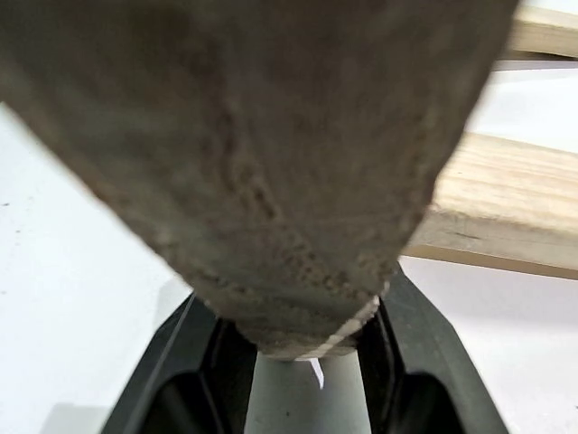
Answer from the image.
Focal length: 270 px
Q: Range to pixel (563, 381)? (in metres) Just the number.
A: 0.088
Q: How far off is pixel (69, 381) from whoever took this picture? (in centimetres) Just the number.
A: 9.1
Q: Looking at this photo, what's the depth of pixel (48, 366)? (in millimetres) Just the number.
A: 93
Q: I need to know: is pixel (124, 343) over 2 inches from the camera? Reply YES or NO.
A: YES
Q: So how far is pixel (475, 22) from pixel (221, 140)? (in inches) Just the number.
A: 1.4
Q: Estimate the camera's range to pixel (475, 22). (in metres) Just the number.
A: 0.033
